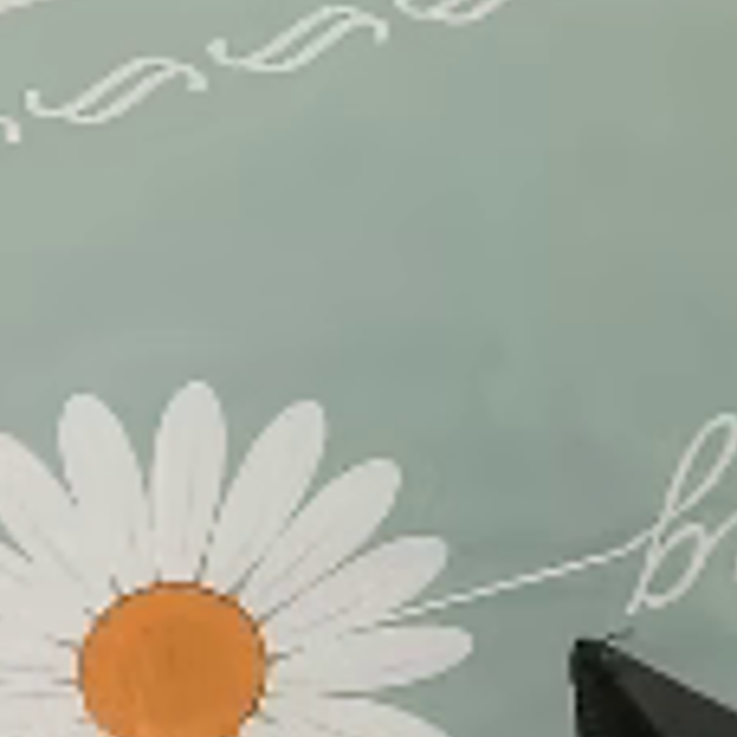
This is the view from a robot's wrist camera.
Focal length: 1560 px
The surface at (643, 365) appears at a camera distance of 30.3 cm.
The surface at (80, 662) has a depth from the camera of 30.1 cm.
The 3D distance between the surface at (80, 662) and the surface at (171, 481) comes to 4.1 cm.
